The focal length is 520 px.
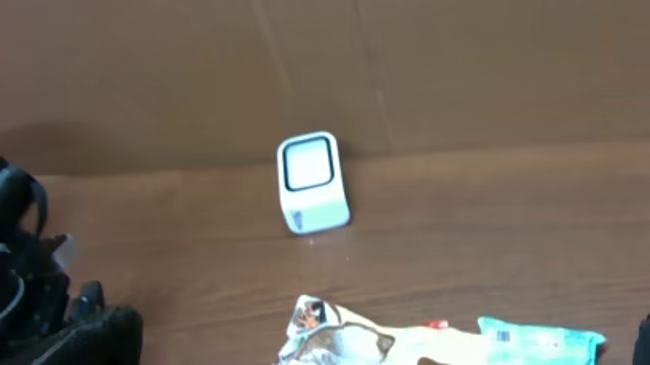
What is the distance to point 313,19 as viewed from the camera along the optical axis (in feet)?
2.31

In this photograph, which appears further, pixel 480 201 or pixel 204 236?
pixel 204 236

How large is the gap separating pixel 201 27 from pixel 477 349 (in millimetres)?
567

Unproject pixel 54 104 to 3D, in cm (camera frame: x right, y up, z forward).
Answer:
(-46.3, 13.8, 95.0)

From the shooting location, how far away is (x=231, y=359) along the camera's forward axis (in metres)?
0.64

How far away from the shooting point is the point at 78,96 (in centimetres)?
91.9

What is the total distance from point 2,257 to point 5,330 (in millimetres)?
68

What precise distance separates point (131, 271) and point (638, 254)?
68.8 centimetres

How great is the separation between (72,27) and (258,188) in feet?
1.22

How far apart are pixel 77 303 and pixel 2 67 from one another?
0.55m

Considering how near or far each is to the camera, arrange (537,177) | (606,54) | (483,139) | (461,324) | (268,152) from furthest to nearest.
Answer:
(268,152)
(483,139)
(537,177)
(606,54)
(461,324)

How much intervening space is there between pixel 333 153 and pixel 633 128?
1.434 feet

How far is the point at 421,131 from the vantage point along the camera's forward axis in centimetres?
79.3

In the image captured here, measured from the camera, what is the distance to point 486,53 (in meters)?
0.67

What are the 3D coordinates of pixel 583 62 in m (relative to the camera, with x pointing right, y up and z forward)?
(0.347, 0.160, 0.646)

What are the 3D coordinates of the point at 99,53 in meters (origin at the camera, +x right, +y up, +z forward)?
(-0.348, 0.203, 0.843)

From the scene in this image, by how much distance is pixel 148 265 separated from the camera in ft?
2.64

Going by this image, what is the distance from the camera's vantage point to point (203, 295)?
0.73m

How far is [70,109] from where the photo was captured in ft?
3.11

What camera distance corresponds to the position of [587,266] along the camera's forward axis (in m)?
0.58

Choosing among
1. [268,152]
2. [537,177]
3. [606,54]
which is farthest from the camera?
[268,152]

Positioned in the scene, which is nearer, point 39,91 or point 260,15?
point 260,15

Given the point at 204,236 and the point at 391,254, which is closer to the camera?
the point at 391,254
